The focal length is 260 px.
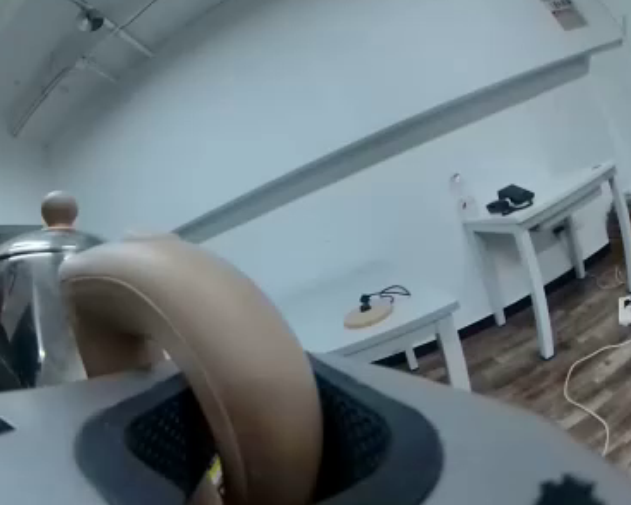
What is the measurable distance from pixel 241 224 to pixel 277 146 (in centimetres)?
59.2

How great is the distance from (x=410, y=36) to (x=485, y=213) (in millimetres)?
1242

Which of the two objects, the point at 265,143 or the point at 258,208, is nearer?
the point at 265,143

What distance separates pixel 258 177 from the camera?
1.564 meters

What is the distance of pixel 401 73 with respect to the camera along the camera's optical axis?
141.8 centimetres

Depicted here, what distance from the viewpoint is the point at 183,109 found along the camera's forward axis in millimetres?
1565

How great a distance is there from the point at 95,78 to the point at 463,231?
10.404 feet

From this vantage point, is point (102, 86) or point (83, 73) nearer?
point (83, 73)

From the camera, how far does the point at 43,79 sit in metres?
1.176

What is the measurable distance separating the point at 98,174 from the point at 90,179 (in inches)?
5.13

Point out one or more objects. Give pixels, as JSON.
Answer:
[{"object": "tan handle", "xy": [227, 370]}]

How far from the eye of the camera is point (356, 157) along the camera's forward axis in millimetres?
1635

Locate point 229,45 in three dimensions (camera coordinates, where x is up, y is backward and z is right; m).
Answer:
(1.530, -1.486, -0.579)

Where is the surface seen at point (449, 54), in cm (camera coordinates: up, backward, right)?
(124.5, -137.3, 94.0)

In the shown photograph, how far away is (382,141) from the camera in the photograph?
1.609m

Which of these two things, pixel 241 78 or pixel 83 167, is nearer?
pixel 241 78

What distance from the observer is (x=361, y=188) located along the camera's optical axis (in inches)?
65.16

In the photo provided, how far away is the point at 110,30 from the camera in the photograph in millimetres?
1095
